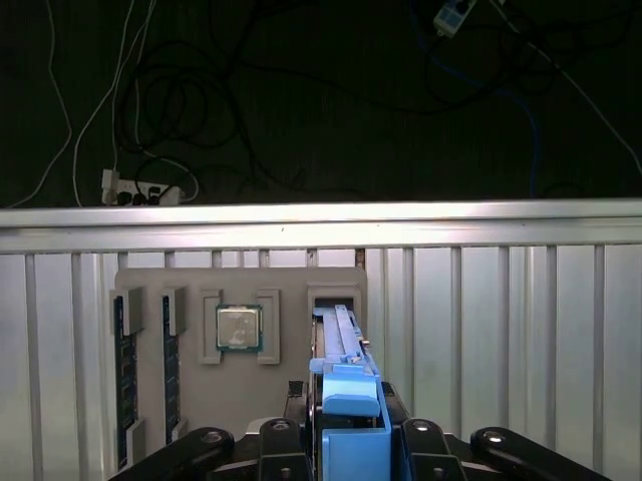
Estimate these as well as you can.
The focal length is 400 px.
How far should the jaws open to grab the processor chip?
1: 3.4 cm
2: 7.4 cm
1
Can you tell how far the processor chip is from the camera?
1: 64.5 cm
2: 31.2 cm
2
